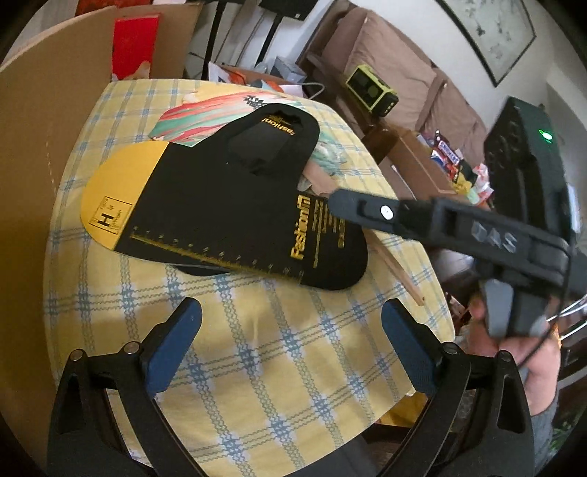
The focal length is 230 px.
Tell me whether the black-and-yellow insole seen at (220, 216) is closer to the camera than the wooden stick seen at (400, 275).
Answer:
Yes
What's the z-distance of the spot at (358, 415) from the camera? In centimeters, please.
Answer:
About 11.2 centimeters
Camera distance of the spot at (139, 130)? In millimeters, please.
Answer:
About 159 millimeters
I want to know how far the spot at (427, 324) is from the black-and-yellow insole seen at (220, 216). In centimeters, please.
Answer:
About 20.8 centimeters
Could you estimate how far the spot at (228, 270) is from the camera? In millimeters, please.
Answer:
About 131 millimeters
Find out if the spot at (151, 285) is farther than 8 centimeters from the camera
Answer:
Yes
